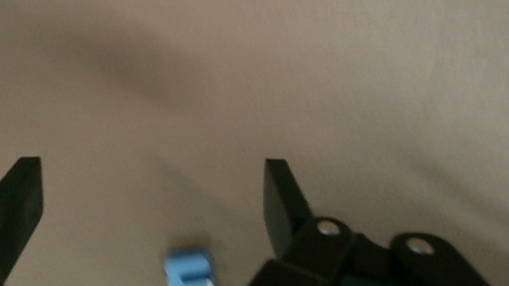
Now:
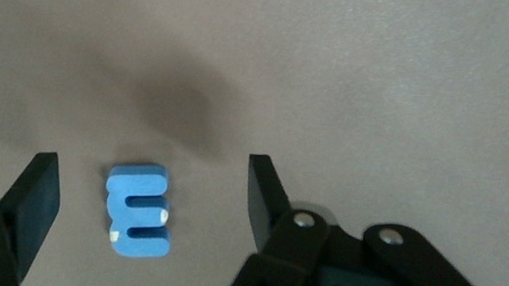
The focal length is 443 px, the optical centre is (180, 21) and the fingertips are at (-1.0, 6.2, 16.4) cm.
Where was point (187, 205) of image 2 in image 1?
[227, 274]
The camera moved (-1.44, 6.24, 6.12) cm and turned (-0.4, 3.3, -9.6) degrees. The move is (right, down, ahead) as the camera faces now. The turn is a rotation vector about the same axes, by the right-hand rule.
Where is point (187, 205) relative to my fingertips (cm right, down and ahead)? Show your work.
Same point in image 1: (227, 274)
Lens distortion: small
Without the rotation = (227, 274) rotated by (0.4, -3.3, 9.6) degrees = (159, 272)
Parallax in y = 272 - 205 = 67 px
Pixels from centre = 272 - 21 = 251 px
Depth = (focal length * move down - pixels from centre * move ahead) / parallax = (443 * 6.24 - 251 * 6.12) / 67 = (2764.32 - 1536.12) / 67 = 1228.2 / 67 = 18.3 cm
Right of the camera = (x - centre x) * depth / focal length = (187 - 180) * 18.3 / 443 = 0.3 cm
Down from the camera = (y - centre y) * depth / focal length = (205 - 21) * 18.3 / 443 = 7.6 cm
Offset = (right, down, depth) - fingertips = (0.3, 7.6, 18.3) - (-1.0, 6.2, 16.4) = (1.3, 1.4, 1.9) cm
Is that point where the fingertips would close? no
